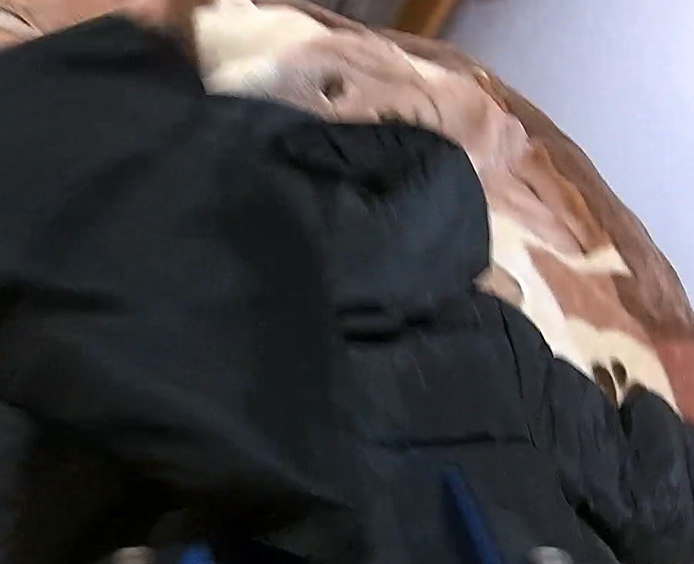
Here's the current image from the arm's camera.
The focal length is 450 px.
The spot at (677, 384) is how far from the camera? Seen from the camera, the spot at (677, 384) lies at a depth of 40.1 cm.
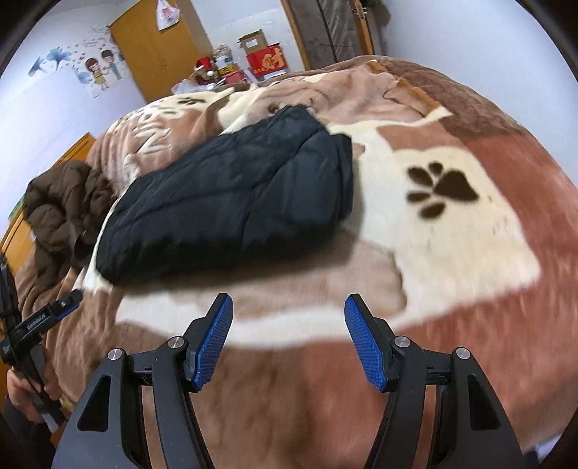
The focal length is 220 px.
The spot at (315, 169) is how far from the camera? Seen from the camera, the spot at (315, 169) lies at a depth of 24.9 cm.
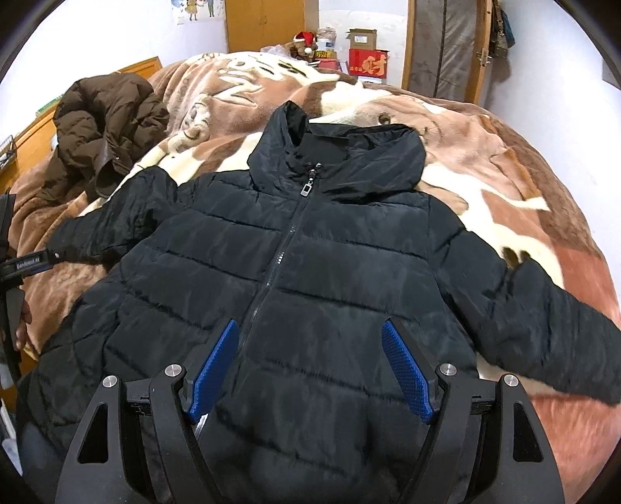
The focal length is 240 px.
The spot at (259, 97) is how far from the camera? Seen from the camera, the spot at (259, 97) lies at a depth of 52.4 cm.
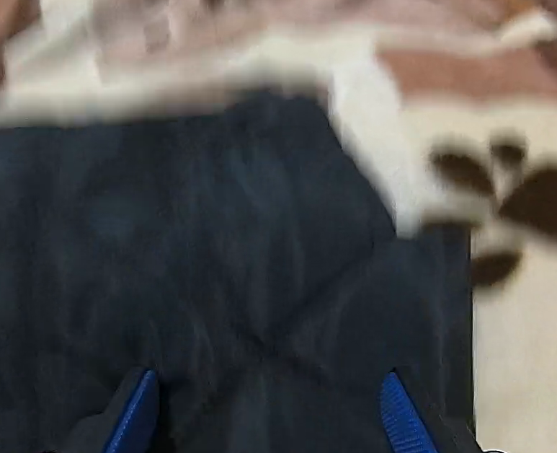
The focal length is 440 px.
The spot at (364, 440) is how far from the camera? Seen from the camera, the spot at (364, 440) lies at a depth of 9.9 cm.
